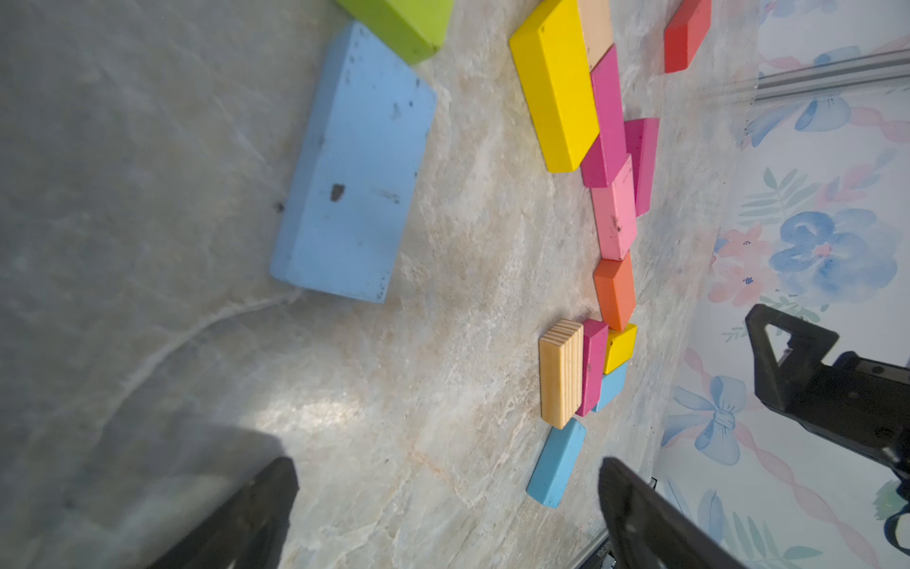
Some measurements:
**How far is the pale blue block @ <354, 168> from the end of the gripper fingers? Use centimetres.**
8.3

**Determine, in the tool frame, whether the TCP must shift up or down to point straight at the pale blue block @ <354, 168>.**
up

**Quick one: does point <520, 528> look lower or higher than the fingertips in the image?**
lower

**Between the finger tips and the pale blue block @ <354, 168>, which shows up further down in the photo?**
the finger tips

